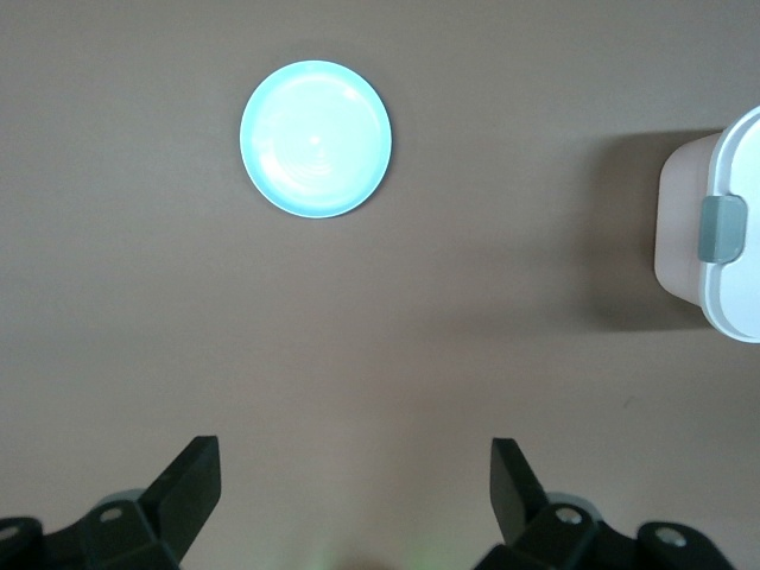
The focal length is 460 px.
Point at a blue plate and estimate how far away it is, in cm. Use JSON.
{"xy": [315, 125], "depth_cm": 56.9}
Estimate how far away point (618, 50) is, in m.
0.55
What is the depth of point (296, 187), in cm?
58.3
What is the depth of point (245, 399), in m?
0.64
